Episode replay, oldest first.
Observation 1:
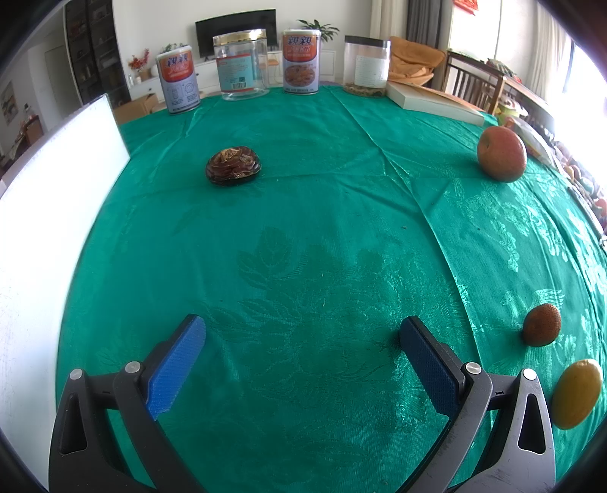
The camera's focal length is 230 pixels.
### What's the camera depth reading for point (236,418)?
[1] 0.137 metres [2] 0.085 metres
2

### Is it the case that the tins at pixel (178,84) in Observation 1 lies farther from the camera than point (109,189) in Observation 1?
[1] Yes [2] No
1

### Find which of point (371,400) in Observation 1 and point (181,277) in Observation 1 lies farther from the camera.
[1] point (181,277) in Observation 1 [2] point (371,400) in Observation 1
1

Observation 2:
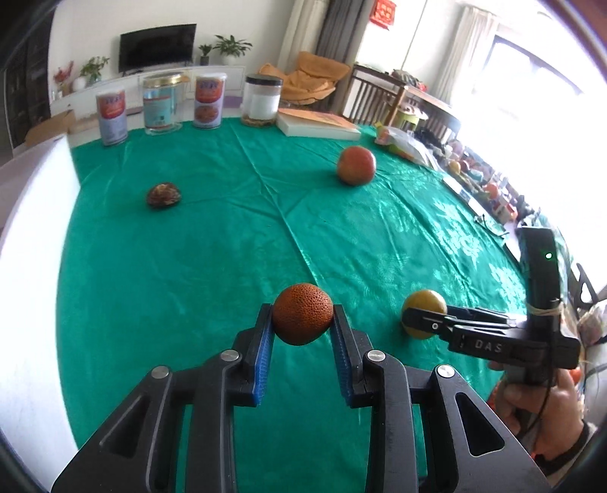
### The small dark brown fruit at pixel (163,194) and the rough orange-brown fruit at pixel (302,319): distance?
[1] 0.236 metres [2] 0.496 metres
1

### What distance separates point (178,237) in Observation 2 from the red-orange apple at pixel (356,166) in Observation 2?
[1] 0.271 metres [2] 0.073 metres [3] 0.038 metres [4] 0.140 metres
1

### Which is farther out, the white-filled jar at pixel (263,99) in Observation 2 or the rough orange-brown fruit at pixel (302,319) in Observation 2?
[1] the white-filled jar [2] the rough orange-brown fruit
1

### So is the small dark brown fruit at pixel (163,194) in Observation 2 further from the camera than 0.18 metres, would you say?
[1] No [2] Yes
2

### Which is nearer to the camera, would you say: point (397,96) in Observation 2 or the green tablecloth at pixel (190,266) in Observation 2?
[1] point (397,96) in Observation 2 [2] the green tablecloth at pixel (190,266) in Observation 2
2

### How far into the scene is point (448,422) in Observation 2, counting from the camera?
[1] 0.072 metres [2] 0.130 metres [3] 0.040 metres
3

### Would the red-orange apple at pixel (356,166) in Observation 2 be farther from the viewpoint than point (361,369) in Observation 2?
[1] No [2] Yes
2

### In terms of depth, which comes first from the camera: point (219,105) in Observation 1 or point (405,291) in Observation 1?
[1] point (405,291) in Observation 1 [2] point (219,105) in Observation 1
1

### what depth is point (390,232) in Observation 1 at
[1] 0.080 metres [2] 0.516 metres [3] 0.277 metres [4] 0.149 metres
4

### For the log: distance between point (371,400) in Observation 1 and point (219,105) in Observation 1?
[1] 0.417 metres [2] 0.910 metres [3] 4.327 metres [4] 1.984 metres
1

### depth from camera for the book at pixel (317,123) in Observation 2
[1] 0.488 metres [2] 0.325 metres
1

